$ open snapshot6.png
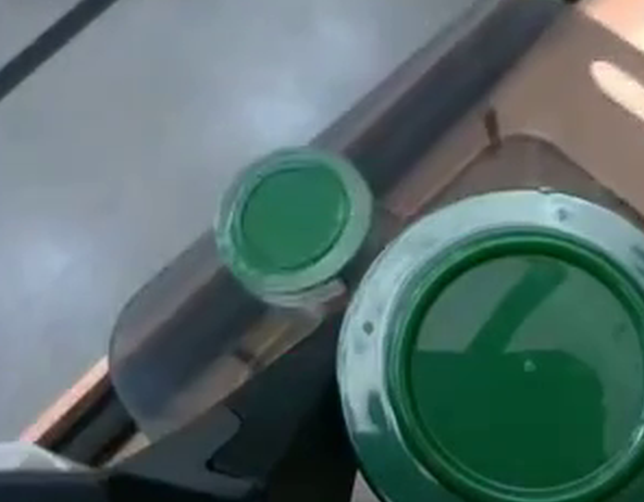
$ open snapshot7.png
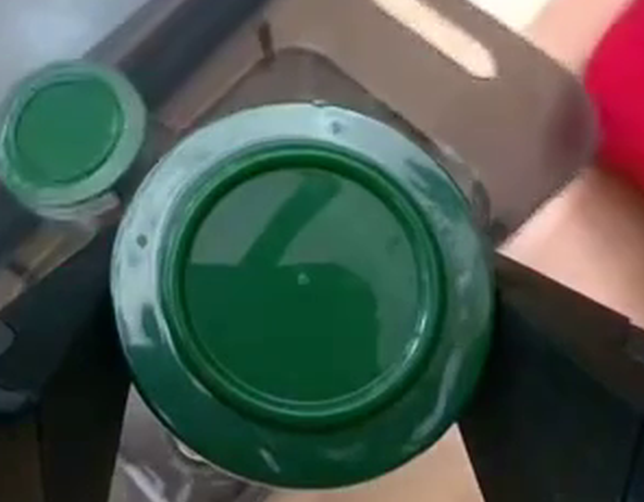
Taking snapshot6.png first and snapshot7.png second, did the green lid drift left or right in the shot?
Left
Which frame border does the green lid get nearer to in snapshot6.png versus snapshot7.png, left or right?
Right
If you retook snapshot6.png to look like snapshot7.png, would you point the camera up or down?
Down
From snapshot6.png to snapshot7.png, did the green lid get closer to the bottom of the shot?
No
